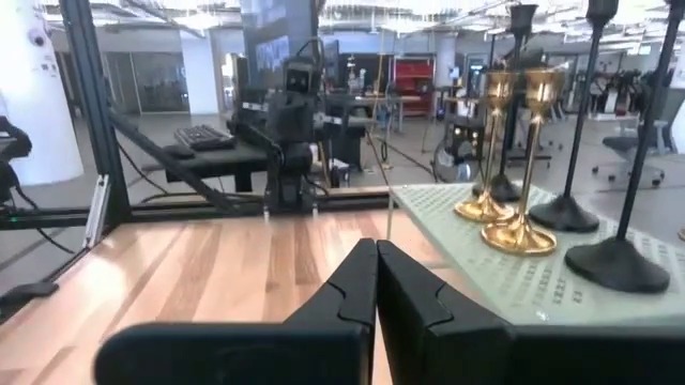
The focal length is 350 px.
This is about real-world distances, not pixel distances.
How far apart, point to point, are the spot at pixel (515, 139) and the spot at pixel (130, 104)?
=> 497 cm
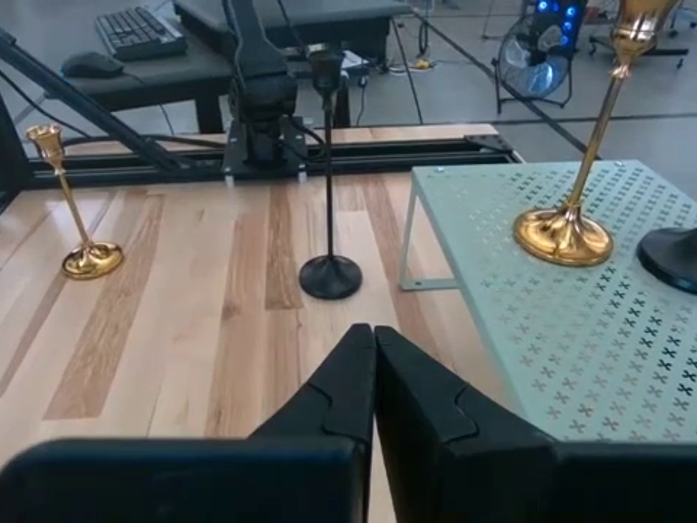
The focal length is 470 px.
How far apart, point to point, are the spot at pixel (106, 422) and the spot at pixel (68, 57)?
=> 77 cm
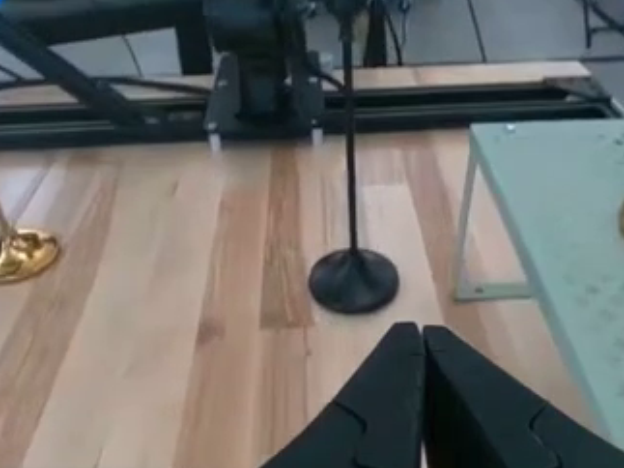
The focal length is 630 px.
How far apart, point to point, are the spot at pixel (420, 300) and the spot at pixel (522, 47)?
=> 290 cm
